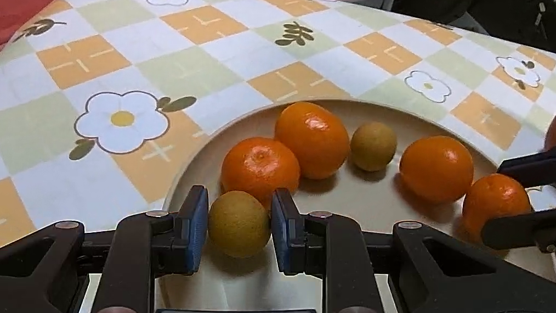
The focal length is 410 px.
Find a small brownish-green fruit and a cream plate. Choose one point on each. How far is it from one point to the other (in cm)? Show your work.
Small brownish-green fruit: pixel (238, 224), depth ≈ 13.6 cm
Cream plate: pixel (202, 162), depth ≈ 17.7 cm
Gap across the image ≈ 2.2 cm
Depth gap = 17.7 − 13.6 = 4.1 cm
Total distance = √(gap across the image² + depth gap²) = √(2.2² + 4.1²) = 4.7 cm
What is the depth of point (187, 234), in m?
0.103
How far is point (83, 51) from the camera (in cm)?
27.1
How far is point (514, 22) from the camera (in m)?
1.015
